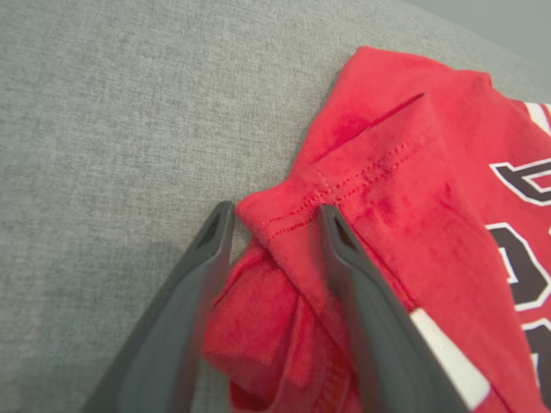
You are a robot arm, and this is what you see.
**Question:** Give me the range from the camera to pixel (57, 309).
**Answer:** Somewhere near 79 mm.

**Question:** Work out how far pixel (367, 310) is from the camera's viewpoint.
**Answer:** About 70 mm from the camera.

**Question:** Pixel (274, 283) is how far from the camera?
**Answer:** Somewhere near 93 mm.

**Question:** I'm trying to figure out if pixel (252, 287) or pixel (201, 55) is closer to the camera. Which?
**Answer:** Pixel (252, 287) is in front.

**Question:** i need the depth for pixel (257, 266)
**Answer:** I'd estimate 96 mm.

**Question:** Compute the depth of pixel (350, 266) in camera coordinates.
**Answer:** Somewhere near 79 mm.

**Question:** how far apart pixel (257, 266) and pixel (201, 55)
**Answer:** 90 mm or so.

